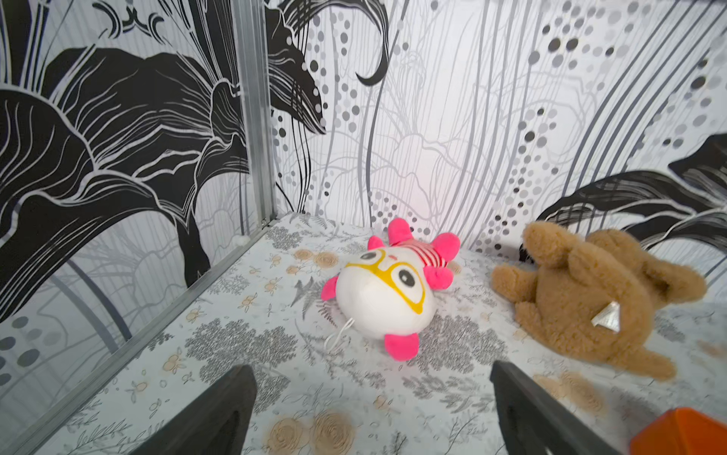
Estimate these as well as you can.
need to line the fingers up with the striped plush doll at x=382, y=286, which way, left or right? Right.
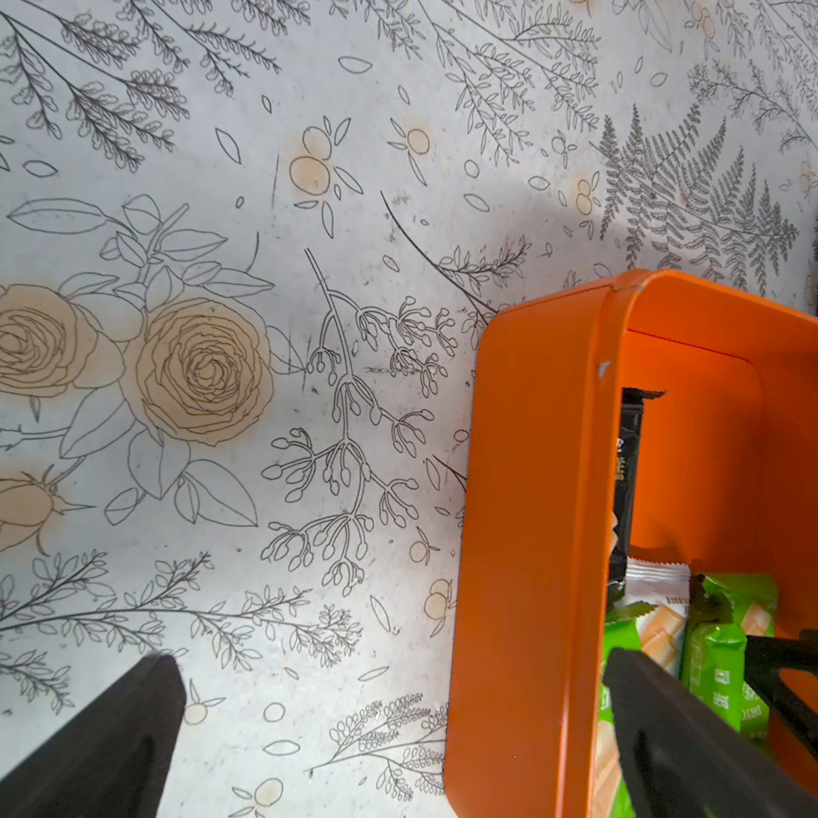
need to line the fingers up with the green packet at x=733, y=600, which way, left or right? Right.
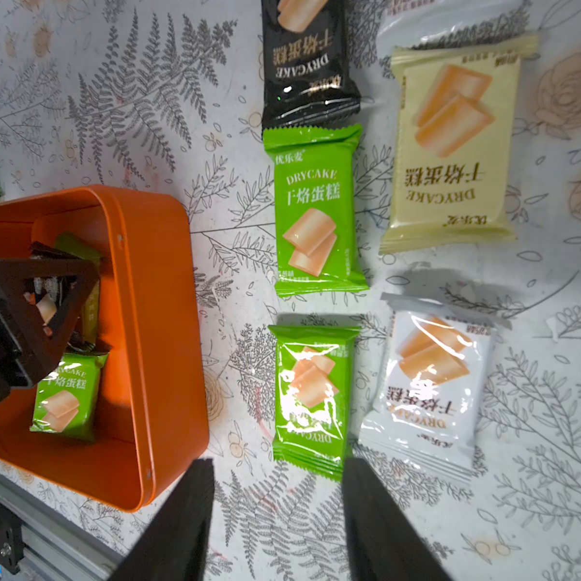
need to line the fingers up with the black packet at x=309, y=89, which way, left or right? Right.
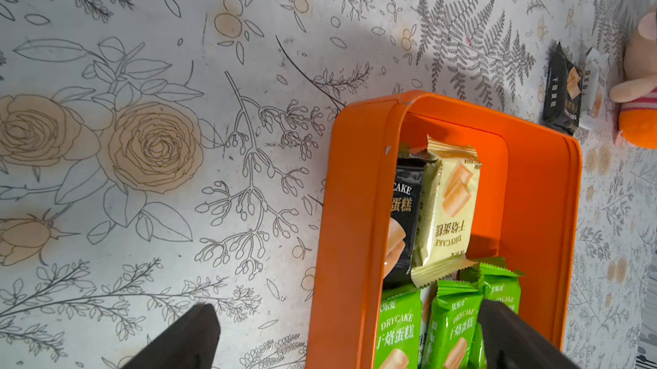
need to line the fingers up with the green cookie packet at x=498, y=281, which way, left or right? Right.
